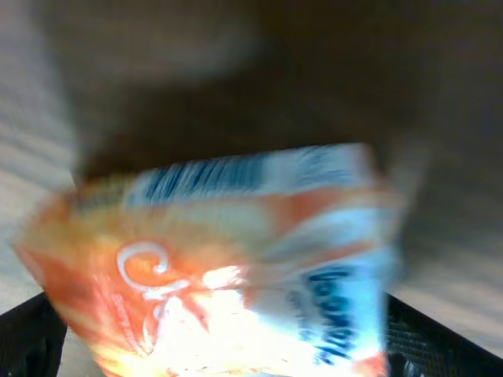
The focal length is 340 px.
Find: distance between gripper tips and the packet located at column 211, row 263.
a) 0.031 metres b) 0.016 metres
a) 0.031 metres
